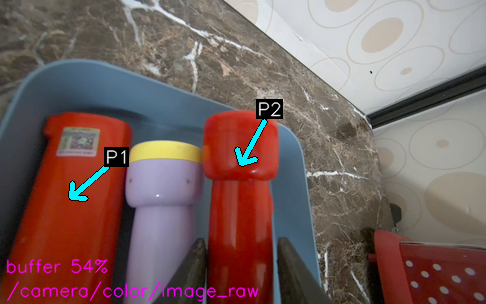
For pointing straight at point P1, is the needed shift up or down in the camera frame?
up

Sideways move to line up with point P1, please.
7.7 centimeters to the left

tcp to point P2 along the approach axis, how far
about 0.7 centimeters

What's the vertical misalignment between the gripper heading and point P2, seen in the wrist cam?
4.7 centimeters up

